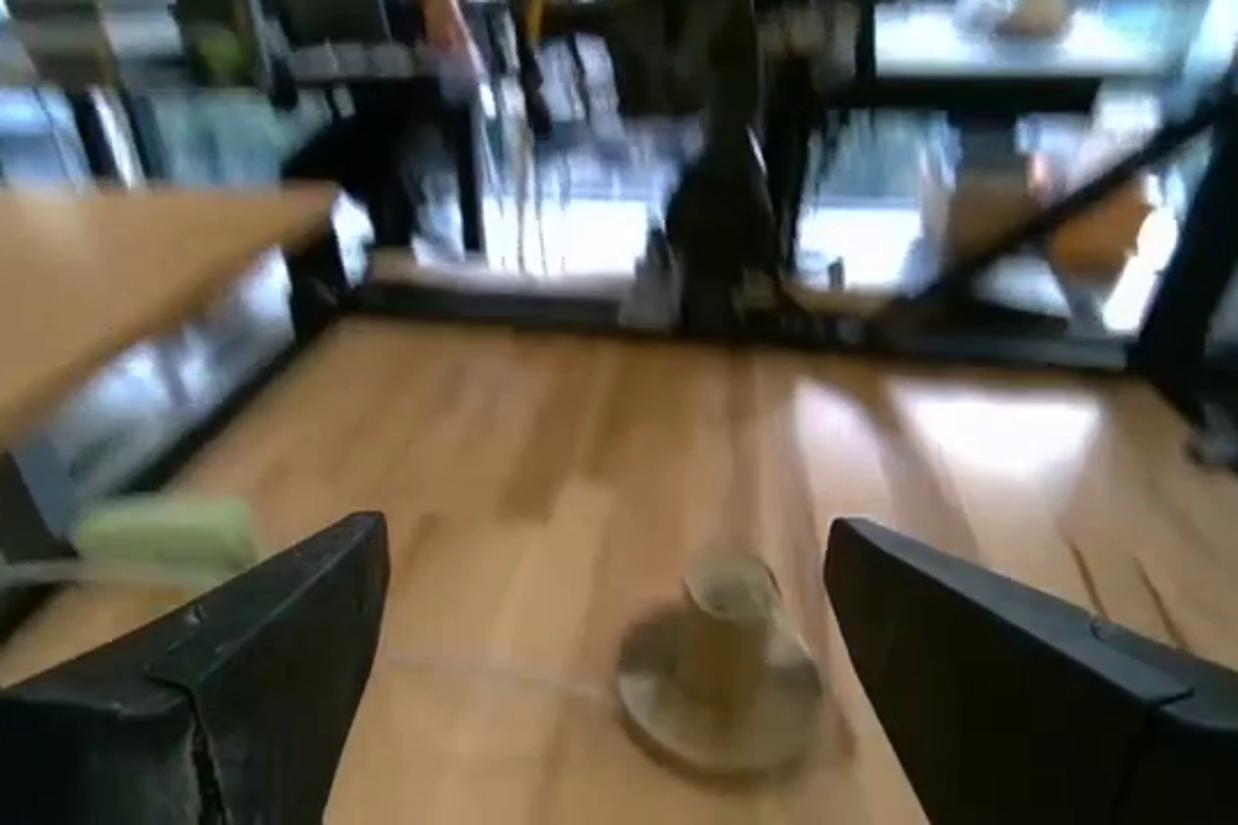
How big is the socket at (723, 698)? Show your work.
Real size ≈ 8.2 cm
Endpoints: (679, 602), (758, 772)
Size in the image = √((758 − 679)² + (772 − 602)²) = 187 px
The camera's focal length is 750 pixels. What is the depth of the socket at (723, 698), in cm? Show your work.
Depth = focal length × real size / size in the image = 750 × 8.2 / 187 = 32.9 cm
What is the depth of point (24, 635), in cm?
41.9
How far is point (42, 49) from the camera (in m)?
2.25
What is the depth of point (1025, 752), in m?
0.07
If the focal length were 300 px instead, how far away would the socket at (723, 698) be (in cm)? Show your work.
Depth = focal length × real size / size in the image = 300 × 8.2 / 187 = 13.2 cm
